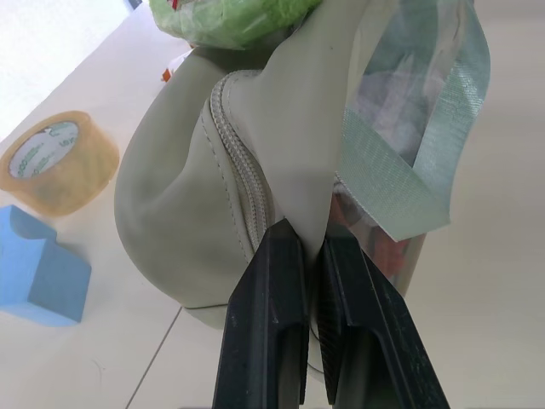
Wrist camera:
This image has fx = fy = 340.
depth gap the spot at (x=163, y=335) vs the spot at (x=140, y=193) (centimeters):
10
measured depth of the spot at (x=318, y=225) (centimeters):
8
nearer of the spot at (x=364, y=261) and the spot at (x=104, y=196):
spot at (x=364, y=261)
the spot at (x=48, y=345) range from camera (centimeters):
24
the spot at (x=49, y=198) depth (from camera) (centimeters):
30
